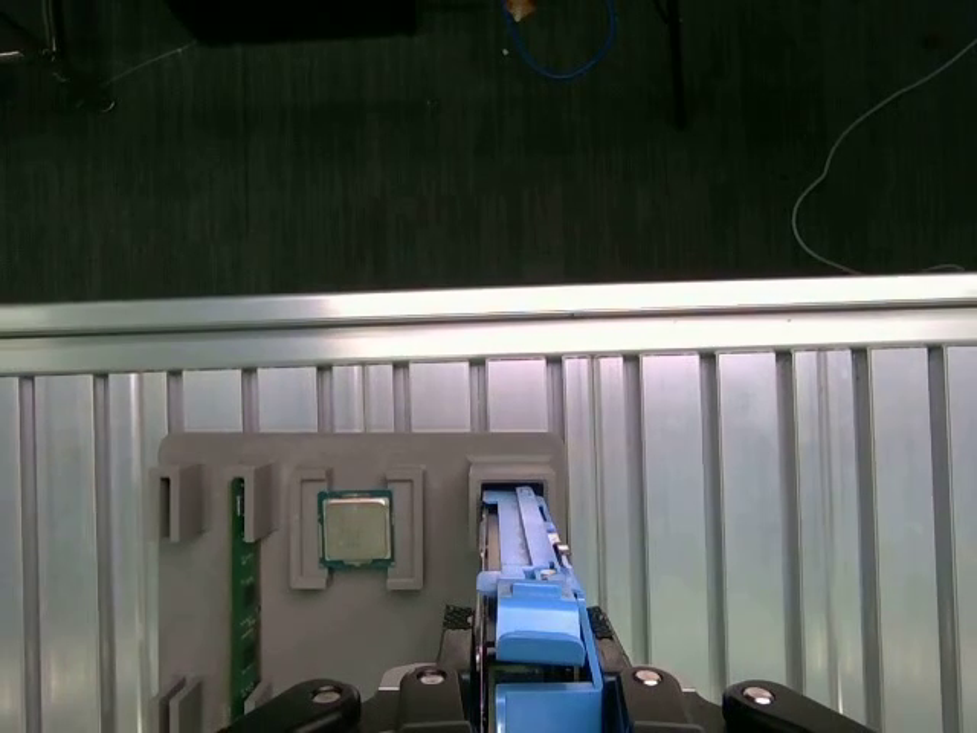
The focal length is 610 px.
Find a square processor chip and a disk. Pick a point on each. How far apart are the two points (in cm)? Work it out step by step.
Square processor chip: at (354, 530), depth ≈ 29.1 cm
Disk: at (527, 588), depth ≈ 14.1 cm
Gap in the image plane ≈ 7.8 cm
Depth gap = 29.1 − 14.1 = 15.0 cm
Distance = √(gap in the image plane² + depth gap²) = √(7.8² + 15.0²) = 16.9 cm
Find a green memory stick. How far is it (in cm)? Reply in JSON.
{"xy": [240, 596], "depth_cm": 28.4}
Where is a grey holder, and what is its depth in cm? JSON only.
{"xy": [428, 611], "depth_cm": 30.1}
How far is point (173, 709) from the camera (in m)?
0.281
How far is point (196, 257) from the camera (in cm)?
113.2
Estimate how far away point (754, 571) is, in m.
0.310
